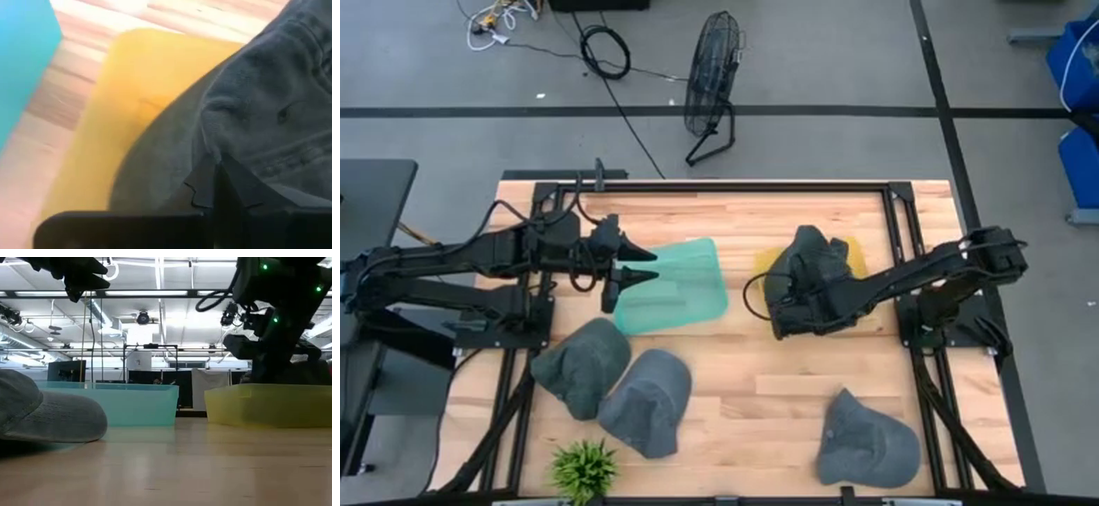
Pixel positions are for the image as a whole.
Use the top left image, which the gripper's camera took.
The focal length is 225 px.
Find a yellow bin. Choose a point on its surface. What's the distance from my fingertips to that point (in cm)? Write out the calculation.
Where the fingertips would meet: at (217, 164), depth ≈ 10.9 cm
Yellow bin: at (114, 138), depth ≈ 19.4 cm
Ahead = object depth - fingertip depth = 19.4 - 10.9 = 8.5 cm
Right of the fingertips ≈ -8.1 cm
Down from the fingertips ≈ -0.7 cm
Total distance = √(ahead² + right² + down²) = √(8.5² + (-8.1)² + (-0.7)²) = 11.8 cm
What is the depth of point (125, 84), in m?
0.218
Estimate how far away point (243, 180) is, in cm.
7.6
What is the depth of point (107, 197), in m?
0.174
